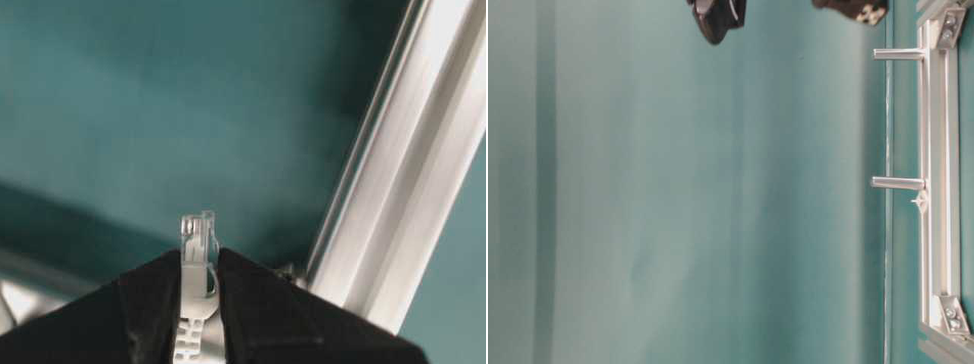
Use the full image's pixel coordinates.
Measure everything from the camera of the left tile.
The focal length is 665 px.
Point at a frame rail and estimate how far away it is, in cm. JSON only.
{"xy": [425, 165], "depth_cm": 19.5}
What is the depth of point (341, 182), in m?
0.220
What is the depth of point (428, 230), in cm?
19.6
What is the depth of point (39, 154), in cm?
23.1
